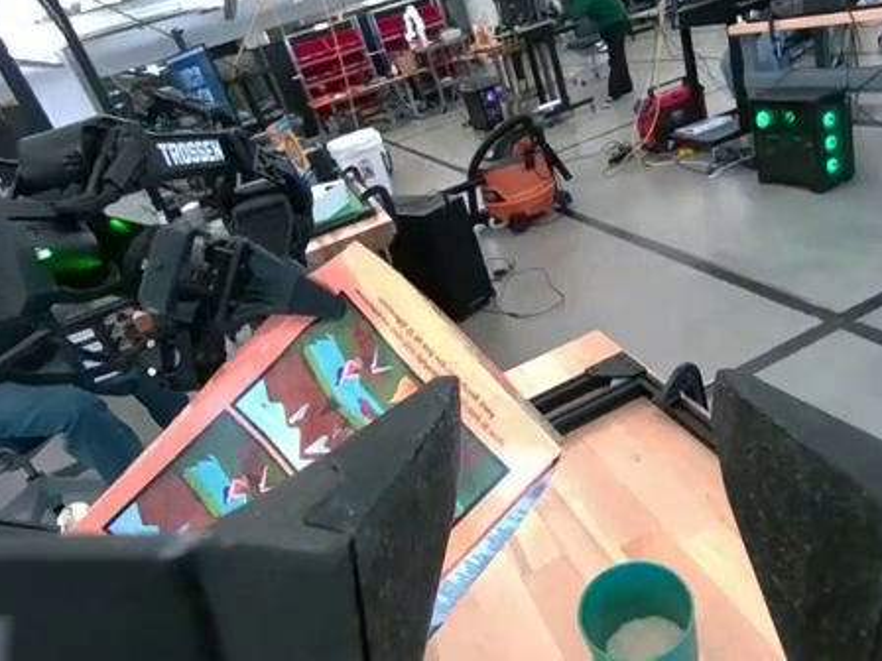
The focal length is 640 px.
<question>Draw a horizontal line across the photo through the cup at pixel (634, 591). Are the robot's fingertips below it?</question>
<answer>No.</answer>
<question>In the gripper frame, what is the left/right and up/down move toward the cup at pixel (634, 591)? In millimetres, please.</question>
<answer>Shift 74 mm to the right and 304 mm down.</answer>
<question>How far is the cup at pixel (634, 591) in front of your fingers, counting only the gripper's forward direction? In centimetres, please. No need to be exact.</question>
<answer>Still 27 cm.</answer>
